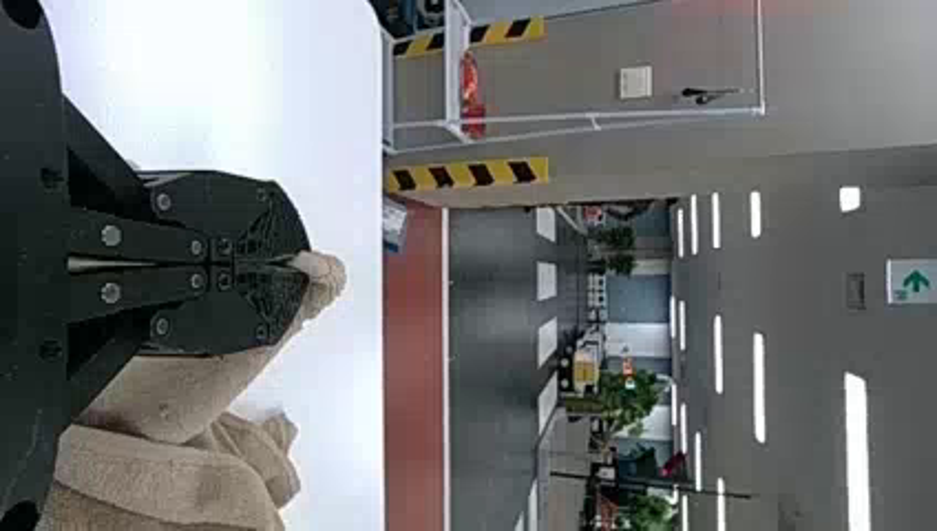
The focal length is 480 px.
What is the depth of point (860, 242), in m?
3.27
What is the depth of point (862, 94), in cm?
169.4
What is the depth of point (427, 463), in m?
2.93
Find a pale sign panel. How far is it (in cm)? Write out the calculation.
Pixel: (898, 268)
Opposite edges: (911, 259), (911, 304)
Span in pixels = 304 - 259 = 45 px
Physical span ≈ 22.3 cm
Distance from the camera = focal length · physical span / span in pixels = 480 · 22.3 / 45 = 237.9 cm
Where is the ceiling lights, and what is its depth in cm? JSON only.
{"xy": [858, 441], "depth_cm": 329.0}
